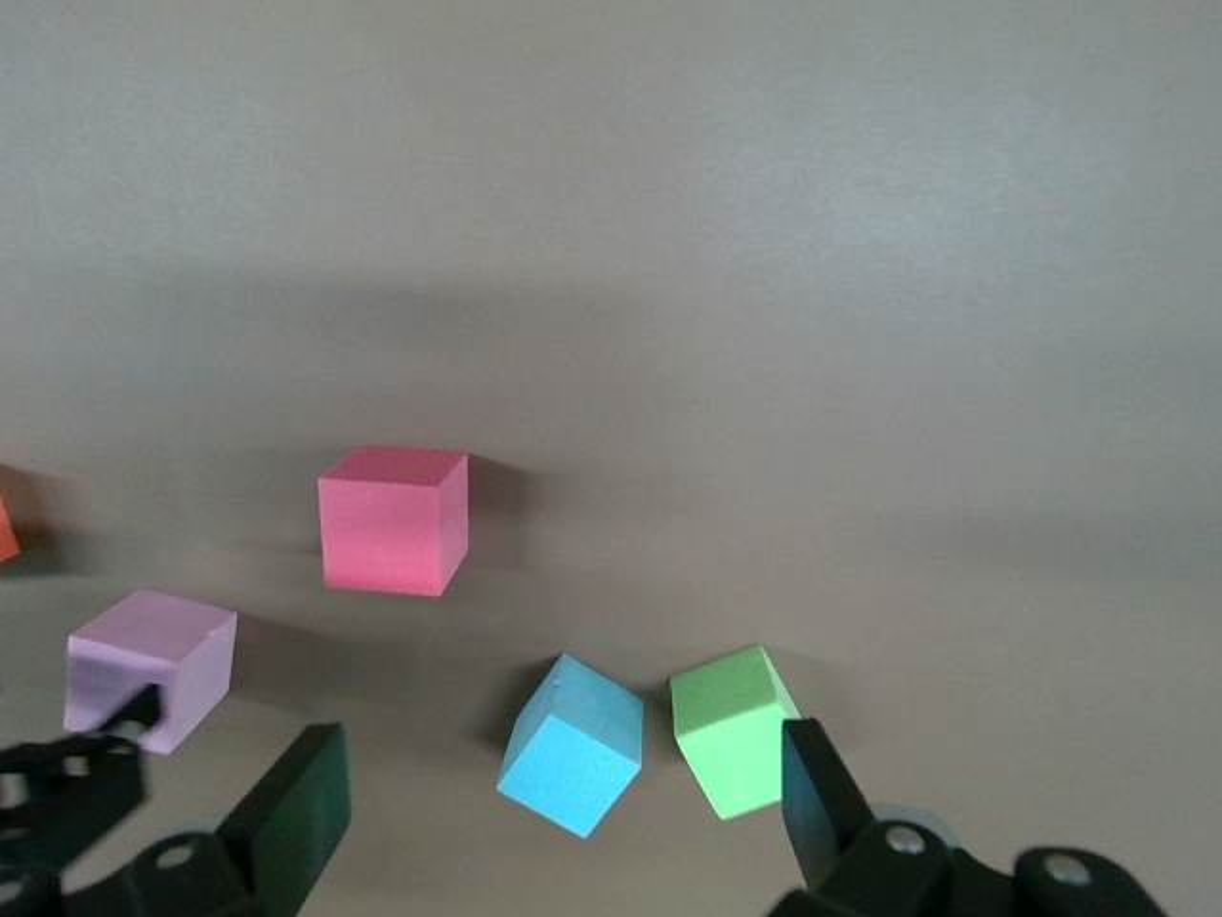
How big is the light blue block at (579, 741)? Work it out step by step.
Physical size ≈ 8.1 cm
Edge pixels: (537, 812), (614, 685)
Size in pixels = sqrt((614 - 537)^2 + (812 - 685)^2) = 149 px
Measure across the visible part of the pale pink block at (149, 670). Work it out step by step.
Physical size ≈ 8.7 cm
Edge pixels: (70, 651), (228, 689)
Size in pixels = sqrt((228 - 70)^2 + (689 - 651)^2) = 163 px
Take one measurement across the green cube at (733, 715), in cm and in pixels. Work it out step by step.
Physical size ≈ 8.0 cm
Edge pixels: (712, 663), (769, 805)
Size in pixels = sqrt((769 - 712)^2 + (805 - 663)^2) = 153 px
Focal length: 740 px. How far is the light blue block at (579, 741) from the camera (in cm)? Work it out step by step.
Distance from the camera = focal length * physical size / size in pixels = 740 * 8.1 / 149 = 40.2 cm
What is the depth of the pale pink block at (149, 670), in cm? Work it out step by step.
Distance from the camera = focal length * physical size / size in pixels = 740 * 8.7 / 163 = 39.5 cm
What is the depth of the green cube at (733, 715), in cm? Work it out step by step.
Distance from the camera = focal length * physical size / size in pixels = 740 * 8.0 / 153 = 38.7 cm
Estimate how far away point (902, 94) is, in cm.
35.1
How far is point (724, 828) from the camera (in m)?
0.475
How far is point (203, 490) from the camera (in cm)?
42.4
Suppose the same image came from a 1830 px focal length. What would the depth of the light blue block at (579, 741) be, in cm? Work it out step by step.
Distance from the camera = focal length * physical size / size in pixels = 1830 * 8.1 / 149 = 99.5 cm
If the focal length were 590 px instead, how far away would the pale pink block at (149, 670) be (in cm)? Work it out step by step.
Distance from the camera = focal length * physical size / size in pixels = 590 * 8.7 / 163 = 31.5 cm
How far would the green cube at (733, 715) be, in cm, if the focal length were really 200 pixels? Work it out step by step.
Distance from the camera = focal length * physical size / size in pixels = 200 * 8.0 / 153 = 10.5 cm
